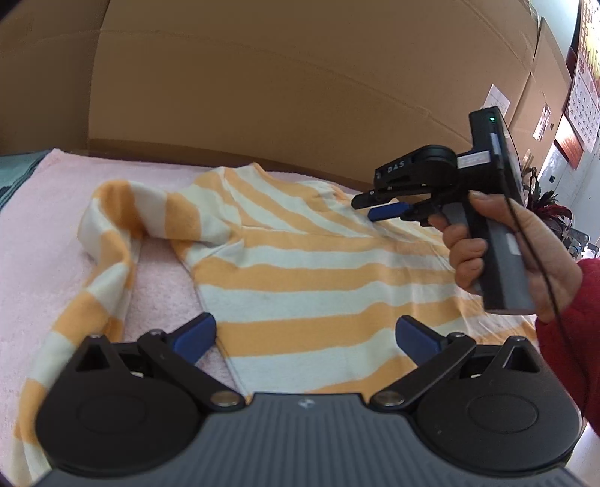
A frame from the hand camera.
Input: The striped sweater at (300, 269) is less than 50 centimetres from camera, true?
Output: Yes
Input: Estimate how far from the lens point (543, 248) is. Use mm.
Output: 159 millimetres
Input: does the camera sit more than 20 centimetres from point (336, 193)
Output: Yes
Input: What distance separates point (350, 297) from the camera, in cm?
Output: 21 centimetres
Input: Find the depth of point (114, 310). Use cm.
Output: 11 centimetres
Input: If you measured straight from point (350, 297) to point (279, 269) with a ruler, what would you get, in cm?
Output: 6 centimetres
